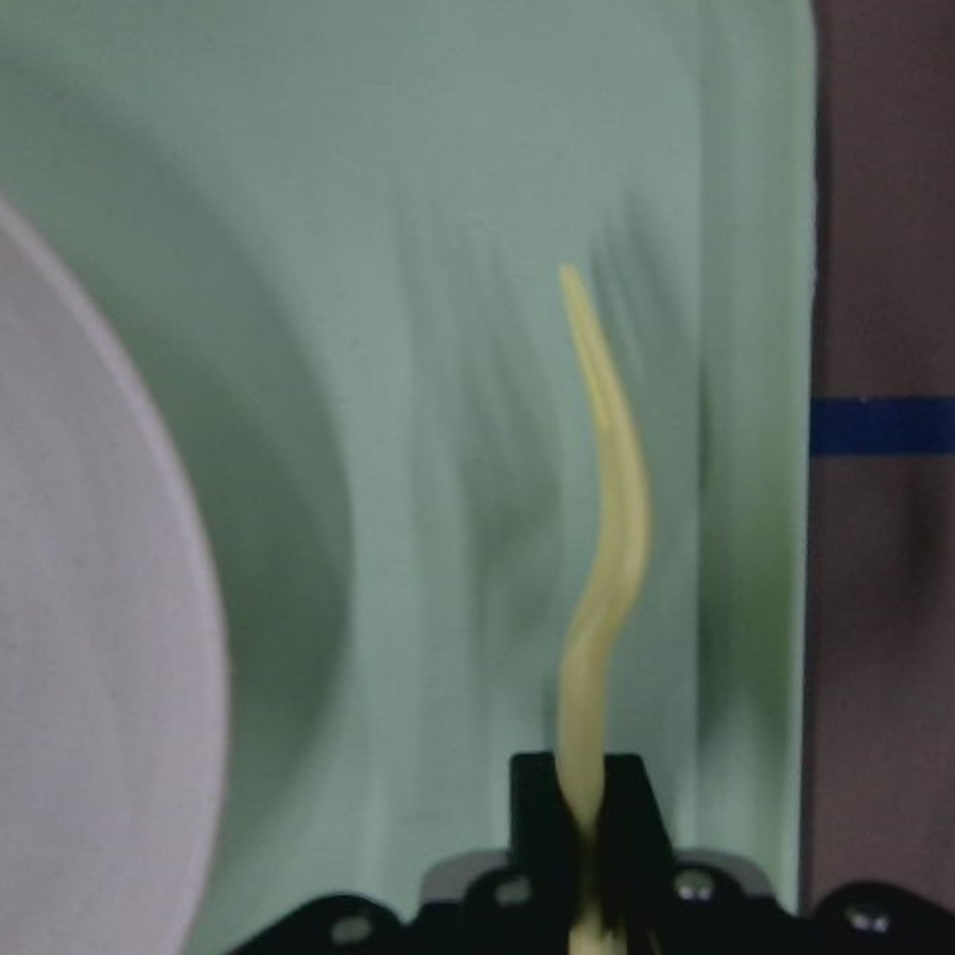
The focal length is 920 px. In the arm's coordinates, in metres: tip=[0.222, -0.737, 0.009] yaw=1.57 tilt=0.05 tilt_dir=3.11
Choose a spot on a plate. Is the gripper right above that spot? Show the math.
Plate: at (46, 637)
Where the gripper would land: (576, 813)
Offset right in the picture ~ -0.089 m
Offset up in the picture ~ 0.034 m
Picture right, in the arm's axes = (cos(yaw), sin(yaw)) = (cos(1.57), sin(1.57)) = (0.001, 1.000)
Picture up, in the arm's axes = (-sin(yaw), cos(yaw)) = (-1.000, 0.001)
Move = offset right * picture right + offset up * picture up = -0.089 * (0.001, 1.000) + 0.034 * (-1.000, 0.001) = (-0.034, -0.089) m
Goal = tip + move = (0.222, -0.737) + (-0.034, -0.089) = (0.188, -0.826) m
Distance to move = sqrt((-0.034)**2 + (-0.089)**2) = 0.095 m
Lined up (within 0.02 m)? 0.095 >= 0.02, so no
